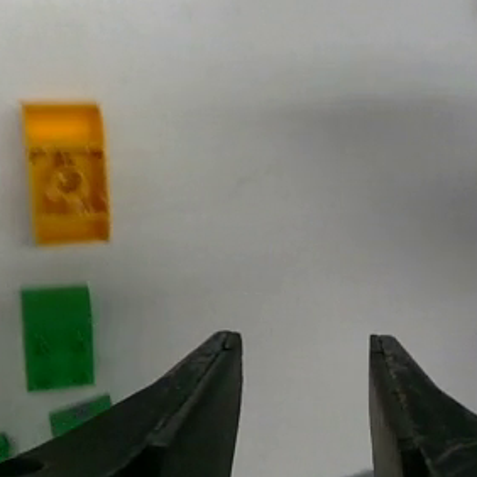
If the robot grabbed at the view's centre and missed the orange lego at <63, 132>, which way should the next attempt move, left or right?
Left.

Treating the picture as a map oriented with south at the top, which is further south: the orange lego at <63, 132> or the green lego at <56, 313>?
The orange lego.

